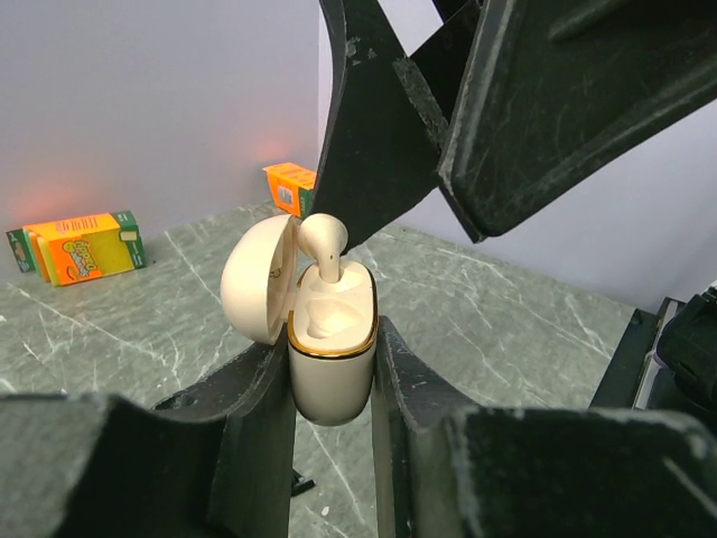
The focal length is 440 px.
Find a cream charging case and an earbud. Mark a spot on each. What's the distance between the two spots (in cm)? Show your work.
Cream charging case: at (329, 318), depth ≈ 11.7 cm
Earbud: at (322, 232), depth ≈ 13.4 cm
Offset in the image plane ≈ 2.5 cm
Depth offset = 13.4 - 11.7 = 1.7 cm
Distance = sqrt(offset in the image plane^2 + depth offset^2) = sqrt(2.5^2 + 1.7^2) = 3.0 cm
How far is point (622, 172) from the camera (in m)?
0.616
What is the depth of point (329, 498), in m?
0.362
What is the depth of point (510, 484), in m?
0.030
